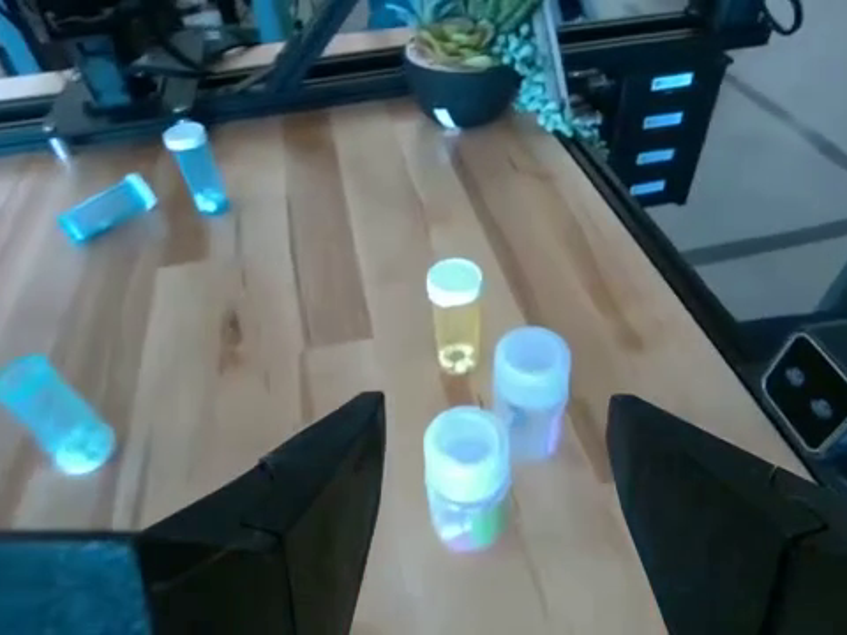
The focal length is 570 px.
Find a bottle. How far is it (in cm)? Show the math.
Pixel: (187, 140)
Edge pixels: (178, 124), (221, 211)
Size in pixels = √((221 - 178)² + (211 - 124)²) = 97 px
Actual size ≈ 6.5 cm
Distance = focal length × actual size / size in pixels = 570 × 6.5 / 97 = 38.2 cm
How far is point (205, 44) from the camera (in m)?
0.525
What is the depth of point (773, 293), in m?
1.519
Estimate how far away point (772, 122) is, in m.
2.182
